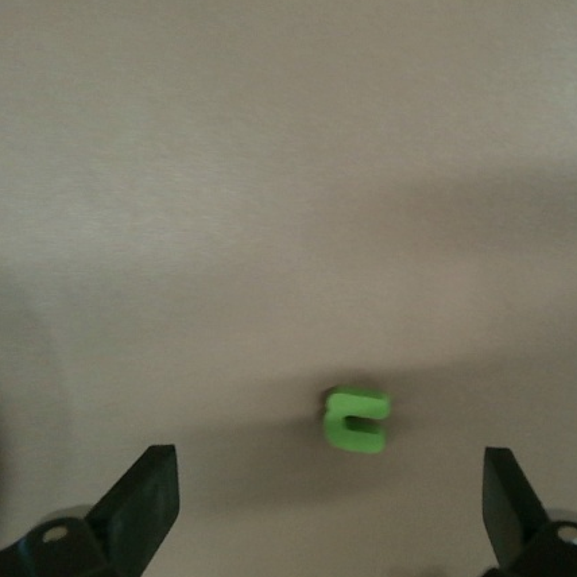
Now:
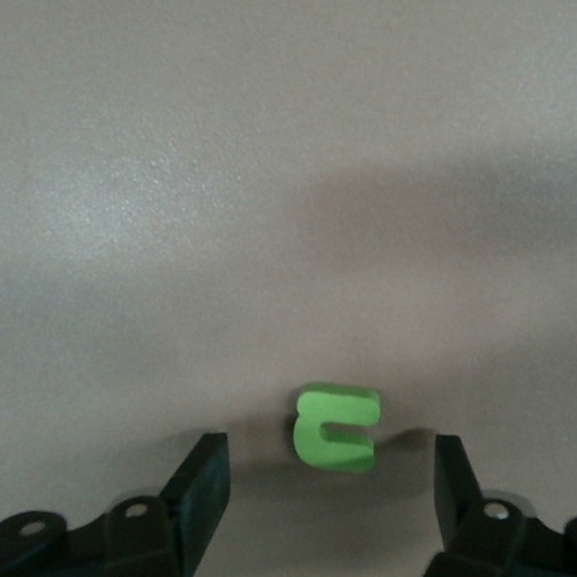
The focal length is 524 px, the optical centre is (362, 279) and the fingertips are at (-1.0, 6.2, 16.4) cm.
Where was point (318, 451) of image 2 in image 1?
[342, 436]
